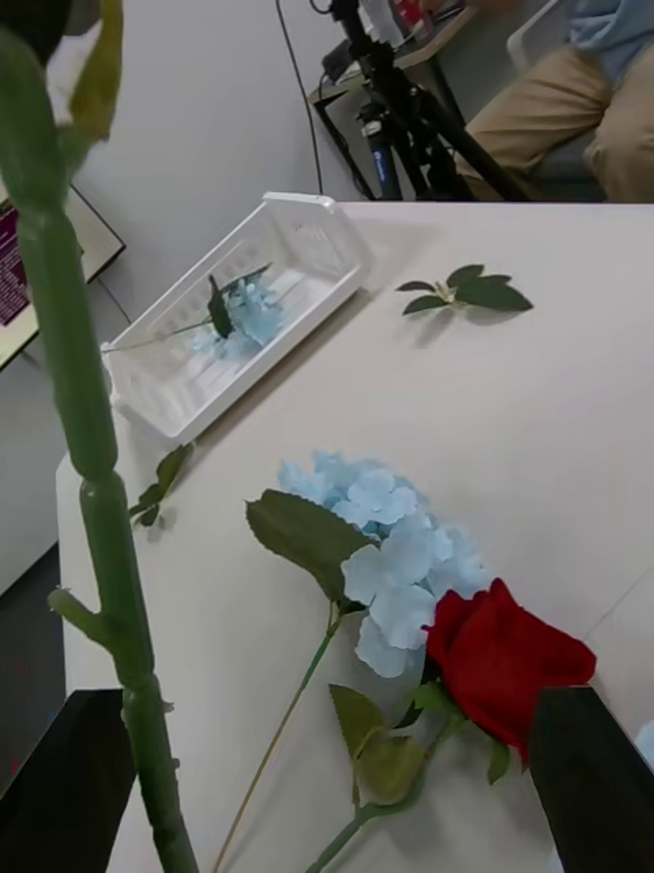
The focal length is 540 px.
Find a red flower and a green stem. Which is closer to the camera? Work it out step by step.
Red flower: pixel (493, 659), depth ~ 25.5 cm
Green stem: pixel (367, 813), depth ~ 29.2 cm
Depths: 25.5 < 29.2
Closer to the camera: red flower
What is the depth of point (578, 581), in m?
0.312
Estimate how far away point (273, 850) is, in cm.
31.6
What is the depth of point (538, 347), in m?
0.454
